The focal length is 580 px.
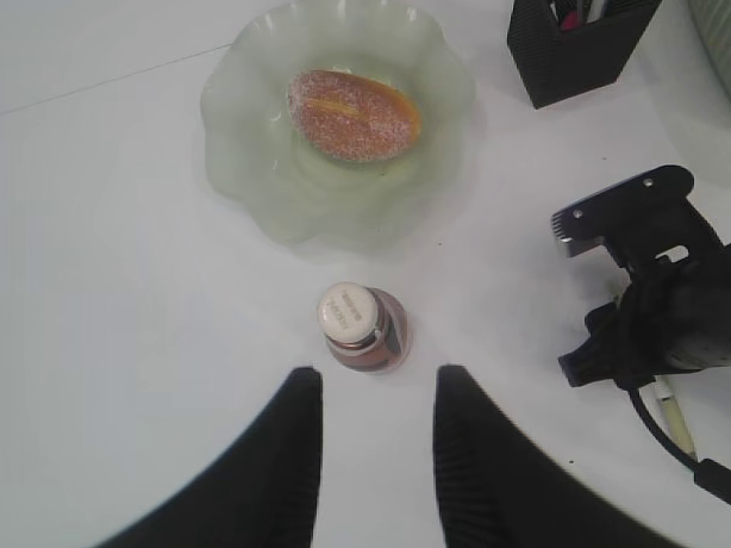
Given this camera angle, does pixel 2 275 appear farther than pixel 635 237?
Yes

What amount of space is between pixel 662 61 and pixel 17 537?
65.3 centimetres

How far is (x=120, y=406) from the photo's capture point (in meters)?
0.486

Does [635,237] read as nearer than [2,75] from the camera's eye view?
Yes

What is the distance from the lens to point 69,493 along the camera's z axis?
478mm

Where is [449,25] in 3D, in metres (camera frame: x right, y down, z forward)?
(0.075, -0.222, 0.520)

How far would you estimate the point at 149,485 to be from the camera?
0.471 m

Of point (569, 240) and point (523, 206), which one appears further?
point (523, 206)

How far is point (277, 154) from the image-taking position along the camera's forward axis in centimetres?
50.7

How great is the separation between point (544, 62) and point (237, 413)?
0.360m

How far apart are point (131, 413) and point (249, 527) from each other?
0.460 metres

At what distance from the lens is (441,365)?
1.512ft

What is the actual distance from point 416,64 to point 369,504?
1.152 feet

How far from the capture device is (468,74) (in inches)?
17.90

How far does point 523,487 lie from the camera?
0.077 metres

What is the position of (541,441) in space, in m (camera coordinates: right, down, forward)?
(0.130, 0.124, 0.442)

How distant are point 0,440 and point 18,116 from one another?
294 mm

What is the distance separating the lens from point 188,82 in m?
0.539

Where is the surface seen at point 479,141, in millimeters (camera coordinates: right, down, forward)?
(97, -113, 495)

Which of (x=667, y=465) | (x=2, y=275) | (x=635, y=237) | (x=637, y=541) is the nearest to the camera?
(x=637, y=541)

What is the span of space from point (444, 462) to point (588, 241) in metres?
0.250

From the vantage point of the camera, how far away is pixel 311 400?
10.3 centimetres

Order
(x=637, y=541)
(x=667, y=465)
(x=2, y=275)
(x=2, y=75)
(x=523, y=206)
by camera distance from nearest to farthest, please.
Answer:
(x=637, y=541)
(x=667, y=465)
(x=523, y=206)
(x=2, y=275)
(x=2, y=75)
